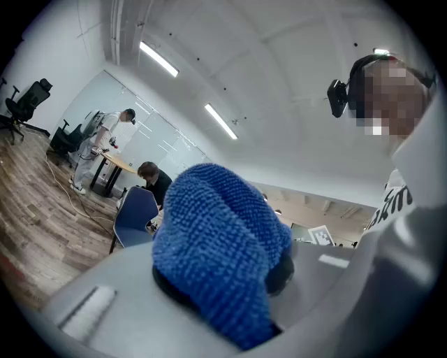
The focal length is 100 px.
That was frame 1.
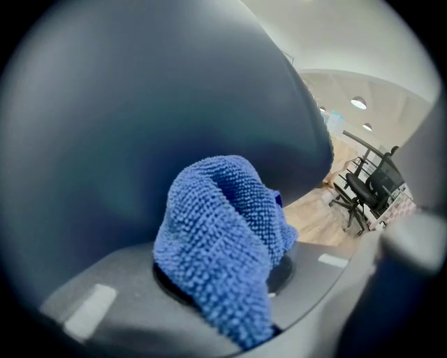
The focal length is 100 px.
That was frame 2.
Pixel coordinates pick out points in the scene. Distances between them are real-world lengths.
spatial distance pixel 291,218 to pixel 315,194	2.4 ft
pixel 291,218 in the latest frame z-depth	2.7 ft
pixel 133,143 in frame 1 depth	7.5 ft
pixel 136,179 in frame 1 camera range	8.1 ft
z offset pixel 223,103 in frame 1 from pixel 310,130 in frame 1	1.9 ft
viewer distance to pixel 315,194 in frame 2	3.7 ft
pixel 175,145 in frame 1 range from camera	10.0 ft
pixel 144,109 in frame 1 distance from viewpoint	7.4 ft
